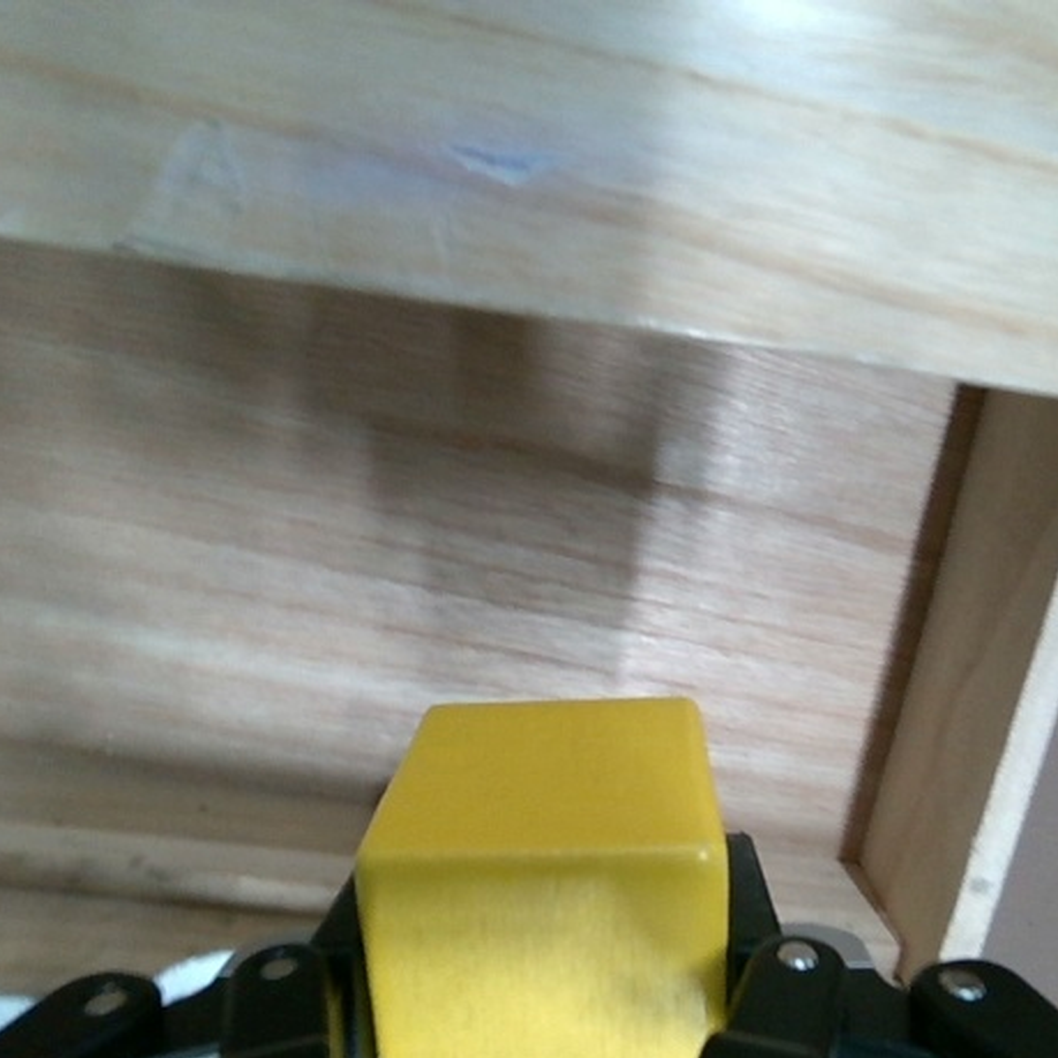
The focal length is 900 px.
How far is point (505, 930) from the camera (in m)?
0.12
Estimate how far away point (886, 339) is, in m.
0.13
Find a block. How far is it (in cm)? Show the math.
Location: (540, 877)
Opposite edges: (360, 902), (727, 902)
Span in the image = 727 - 360 = 367 px
Actual span ≈ 5.0 cm
Depth = focal length · actual span / span in the image = 900 · 5.0 / 367 = 12.3 cm
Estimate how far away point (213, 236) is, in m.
0.12
